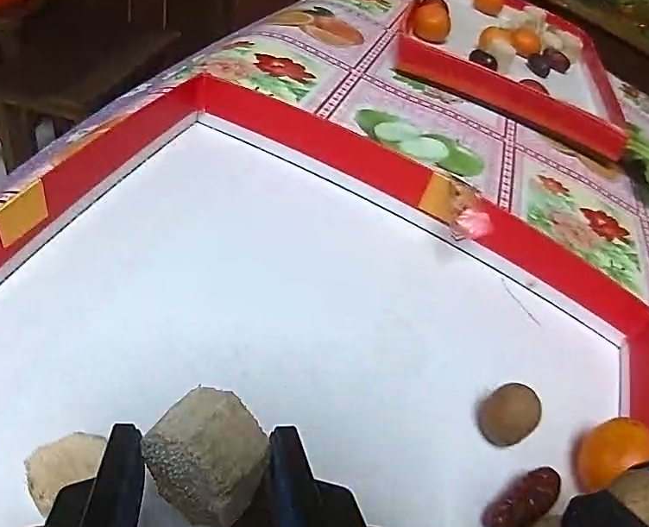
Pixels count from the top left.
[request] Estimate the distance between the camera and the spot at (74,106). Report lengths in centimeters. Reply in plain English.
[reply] About 86.4 cm from the camera.
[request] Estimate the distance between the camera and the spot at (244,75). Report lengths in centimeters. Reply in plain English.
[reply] About 32.4 cm from the camera.
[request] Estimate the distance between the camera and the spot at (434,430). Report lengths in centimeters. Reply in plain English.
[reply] About 18.1 cm from the camera.
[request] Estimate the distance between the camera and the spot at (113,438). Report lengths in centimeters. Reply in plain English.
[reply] About 10.1 cm from the camera.
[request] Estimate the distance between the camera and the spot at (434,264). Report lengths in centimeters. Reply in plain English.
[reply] About 24.3 cm from the camera.
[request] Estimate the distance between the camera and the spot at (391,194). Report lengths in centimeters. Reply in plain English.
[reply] About 25.6 cm from the camera.
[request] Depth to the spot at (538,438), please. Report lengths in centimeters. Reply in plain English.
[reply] That's 19.2 cm.
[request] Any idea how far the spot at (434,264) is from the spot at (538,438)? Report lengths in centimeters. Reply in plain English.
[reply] About 9.1 cm apart.
